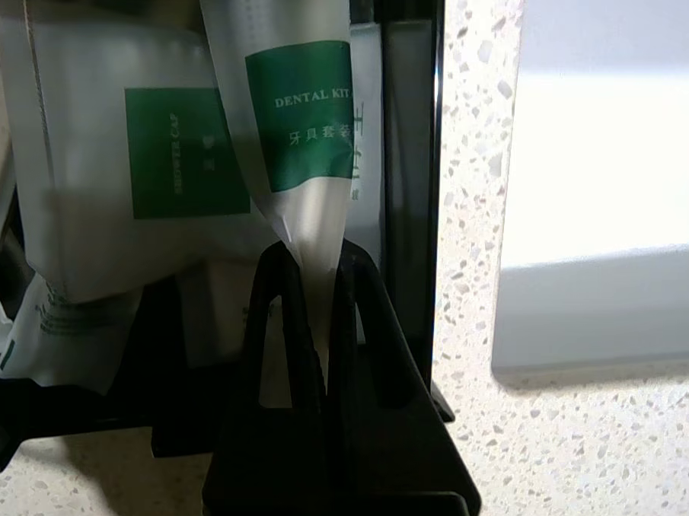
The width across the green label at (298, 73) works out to 0.8in.
